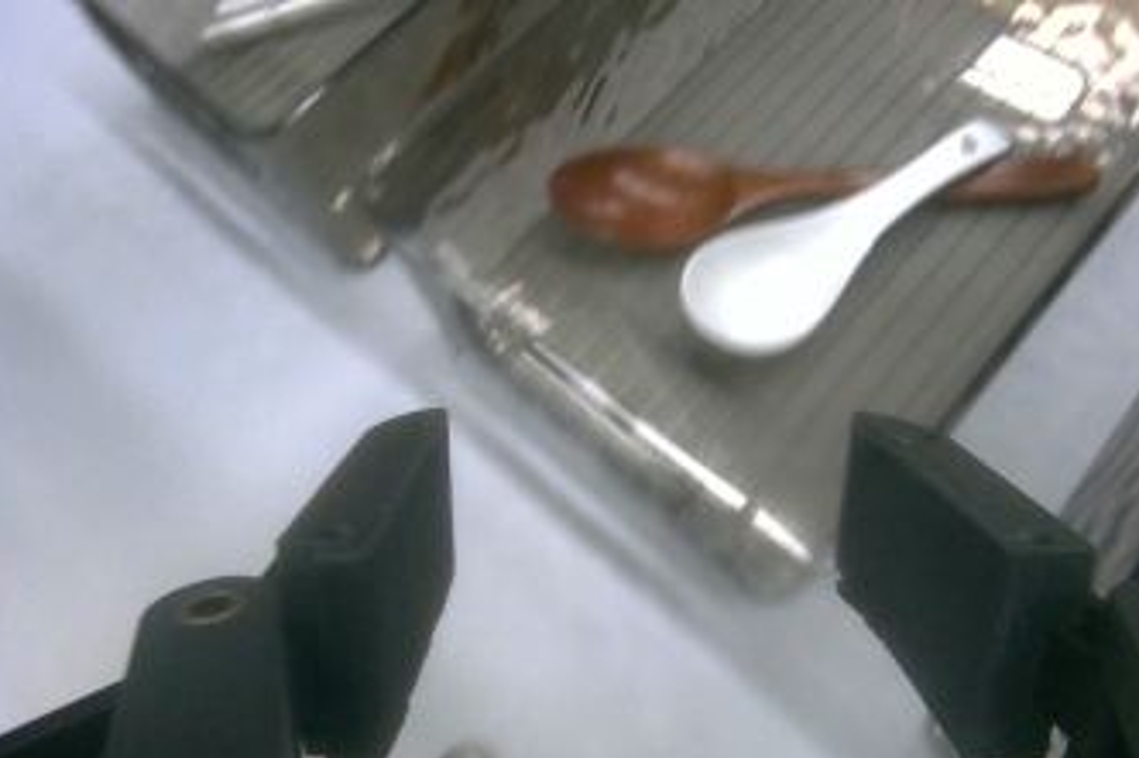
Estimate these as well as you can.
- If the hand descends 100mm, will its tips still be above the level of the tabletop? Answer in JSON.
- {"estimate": true}
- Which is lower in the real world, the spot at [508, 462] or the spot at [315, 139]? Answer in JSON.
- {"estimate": "spot at [508, 462]"}
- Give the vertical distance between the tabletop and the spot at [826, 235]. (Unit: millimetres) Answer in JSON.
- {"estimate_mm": 16}
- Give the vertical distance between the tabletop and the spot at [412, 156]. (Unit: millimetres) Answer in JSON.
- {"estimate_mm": 41}
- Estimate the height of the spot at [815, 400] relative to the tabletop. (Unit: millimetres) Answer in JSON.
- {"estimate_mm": 0}
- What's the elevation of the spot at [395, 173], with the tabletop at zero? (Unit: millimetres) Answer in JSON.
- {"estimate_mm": 38}
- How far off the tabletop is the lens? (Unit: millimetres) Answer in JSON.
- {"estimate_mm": 232}
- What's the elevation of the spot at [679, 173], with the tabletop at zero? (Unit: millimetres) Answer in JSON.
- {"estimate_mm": 22}
